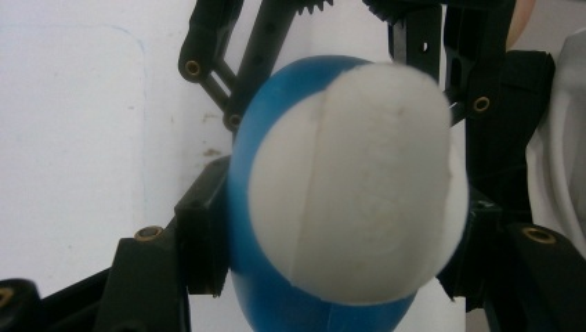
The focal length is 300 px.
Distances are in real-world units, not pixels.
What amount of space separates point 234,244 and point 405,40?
79mm

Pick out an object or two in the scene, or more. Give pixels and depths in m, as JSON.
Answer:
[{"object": "cap", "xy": [353, 187], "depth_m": 0.058}]

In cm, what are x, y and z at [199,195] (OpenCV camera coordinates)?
(-2.5, 0.8, 7.9)

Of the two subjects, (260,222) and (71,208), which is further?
(71,208)

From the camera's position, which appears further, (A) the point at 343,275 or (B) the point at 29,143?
(B) the point at 29,143

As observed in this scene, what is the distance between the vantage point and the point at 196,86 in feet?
0.908

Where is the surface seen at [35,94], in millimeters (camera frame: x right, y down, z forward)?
(-236, -65, 272)

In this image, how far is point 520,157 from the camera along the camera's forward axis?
37.6cm

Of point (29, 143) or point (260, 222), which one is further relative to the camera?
point (29, 143)

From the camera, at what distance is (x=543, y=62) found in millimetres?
391

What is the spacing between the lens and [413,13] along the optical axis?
87mm

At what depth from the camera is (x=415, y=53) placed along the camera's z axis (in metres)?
0.093

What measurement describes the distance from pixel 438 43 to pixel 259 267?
0.085 metres

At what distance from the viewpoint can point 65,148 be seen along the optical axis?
272 mm

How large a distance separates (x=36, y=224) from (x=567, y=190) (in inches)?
22.00

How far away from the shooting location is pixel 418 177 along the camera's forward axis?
58mm

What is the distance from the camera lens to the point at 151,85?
10.85 inches

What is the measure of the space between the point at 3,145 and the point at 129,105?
118mm
